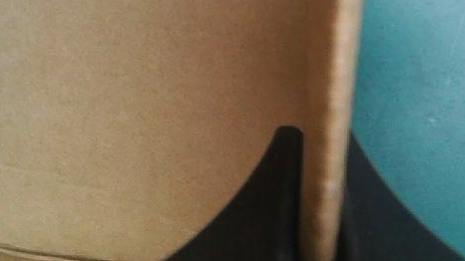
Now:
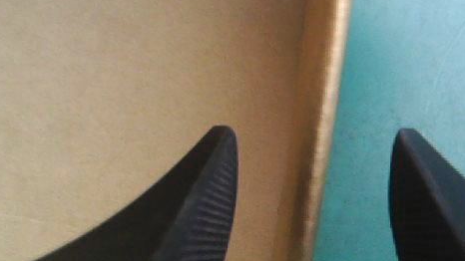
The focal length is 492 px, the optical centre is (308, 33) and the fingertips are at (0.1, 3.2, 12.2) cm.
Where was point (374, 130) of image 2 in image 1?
[391, 79]
